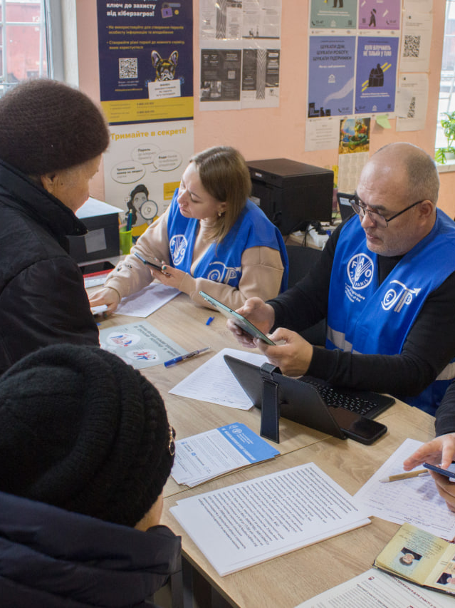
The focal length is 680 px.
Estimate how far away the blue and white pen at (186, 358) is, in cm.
209.8
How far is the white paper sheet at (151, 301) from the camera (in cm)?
258.0
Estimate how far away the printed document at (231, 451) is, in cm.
160.7
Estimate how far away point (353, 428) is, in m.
1.74
